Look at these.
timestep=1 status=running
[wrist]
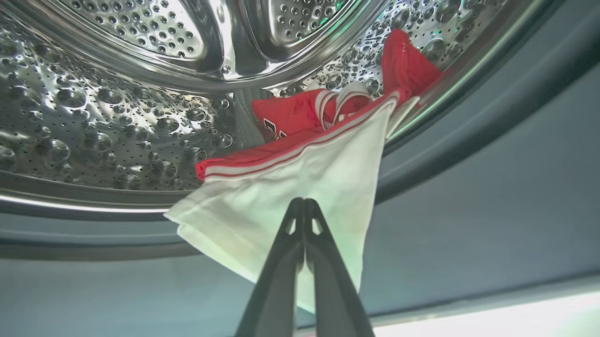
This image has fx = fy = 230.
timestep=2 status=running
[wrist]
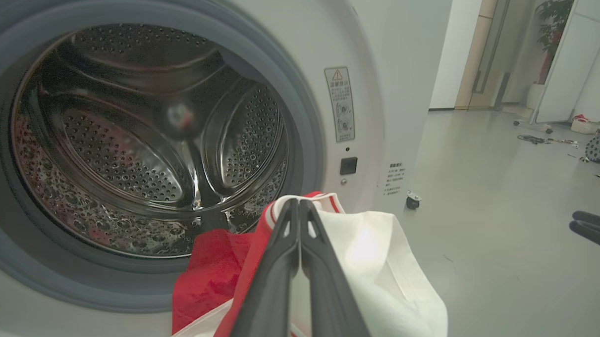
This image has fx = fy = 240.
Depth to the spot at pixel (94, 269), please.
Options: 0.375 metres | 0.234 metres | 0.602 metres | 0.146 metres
0.234 metres
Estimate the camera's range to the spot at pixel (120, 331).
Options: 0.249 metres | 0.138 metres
0.249 metres
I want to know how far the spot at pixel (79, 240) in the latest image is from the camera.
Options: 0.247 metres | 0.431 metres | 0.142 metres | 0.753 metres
0.247 metres
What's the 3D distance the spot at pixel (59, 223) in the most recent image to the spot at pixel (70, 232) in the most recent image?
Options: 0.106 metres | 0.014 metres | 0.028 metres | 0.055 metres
0.014 metres
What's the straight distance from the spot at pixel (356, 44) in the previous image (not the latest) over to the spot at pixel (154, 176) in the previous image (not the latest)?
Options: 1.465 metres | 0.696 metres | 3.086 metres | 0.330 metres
0.330 metres
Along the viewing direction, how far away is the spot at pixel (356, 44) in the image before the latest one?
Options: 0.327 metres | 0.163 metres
0.327 metres
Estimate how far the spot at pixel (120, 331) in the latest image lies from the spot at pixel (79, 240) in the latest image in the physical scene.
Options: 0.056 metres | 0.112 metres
0.112 metres
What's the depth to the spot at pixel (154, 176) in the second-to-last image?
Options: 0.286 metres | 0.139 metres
0.286 metres
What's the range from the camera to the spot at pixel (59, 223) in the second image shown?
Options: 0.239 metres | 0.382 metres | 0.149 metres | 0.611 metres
0.239 metres
